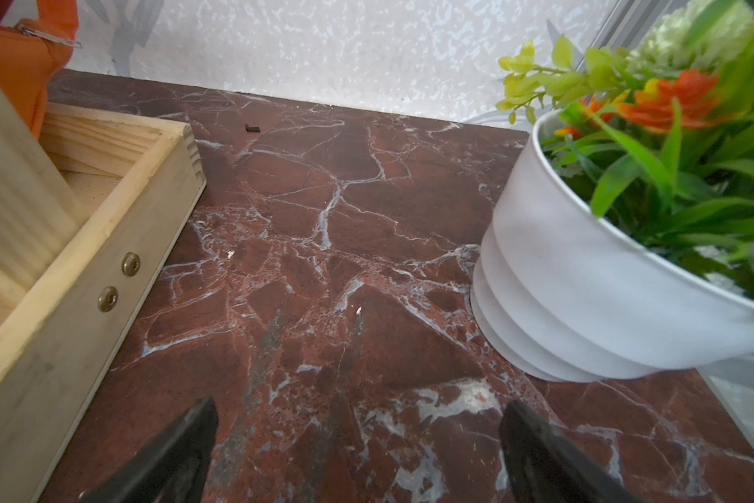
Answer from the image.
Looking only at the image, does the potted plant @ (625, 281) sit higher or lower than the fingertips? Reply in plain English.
The potted plant @ (625, 281) is higher in the image.

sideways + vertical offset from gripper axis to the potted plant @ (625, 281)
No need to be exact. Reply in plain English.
It's 10 cm to the right and 3 cm up in the gripper's frame.

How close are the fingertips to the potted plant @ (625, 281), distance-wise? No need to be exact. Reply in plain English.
It measures 10 cm.

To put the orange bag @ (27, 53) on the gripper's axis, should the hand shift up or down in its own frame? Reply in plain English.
In the end effector's frame, pointing straight at the orange bag @ (27, 53) requires the gripper to move up.

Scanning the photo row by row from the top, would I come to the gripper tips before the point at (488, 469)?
Yes.

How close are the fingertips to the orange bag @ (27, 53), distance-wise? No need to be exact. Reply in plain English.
It measures 24 cm.

